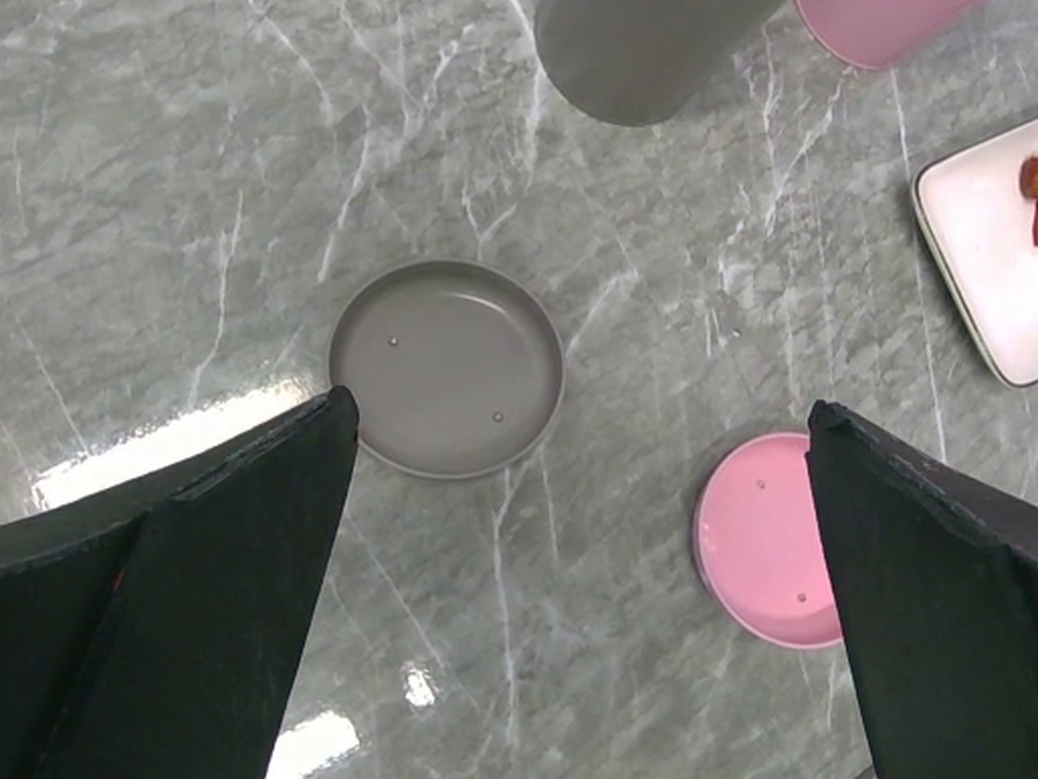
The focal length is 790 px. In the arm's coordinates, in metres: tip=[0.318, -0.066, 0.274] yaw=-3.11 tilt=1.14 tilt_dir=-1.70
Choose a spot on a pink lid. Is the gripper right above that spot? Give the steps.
Pink lid: pixel (760, 553)
Spot straight below the gripper: (428, 472)
Offset right in the picture ≈ 0.182 m
Offset up in the picture ≈ -0.040 m
Picture right, in the arm's axes = (cos(yaw), sin(yaw)) = (cos(-3.11), sin(-3.11)) = (-1.000, -0.032)
Picture up, in the arm's axes = (-sin(yaw), cos(yaw)) = (0.032, -1.000)
Move = offset right × picture right + offset up × picture up = 0.182 × (-1.000, -0.032) + (-0.040) × (0.032, -1.000) = (-0.183, 0.034) m
New position = tip + move = (0.318, -0.066) + (-0.183, 0.034) = (0.135, -0.032) m
Length of the move = √((-0.183)² + 0.034²) = 0.186 m
Lined up (within 0.02 m)? 0.186 ≥ 0.02, so no
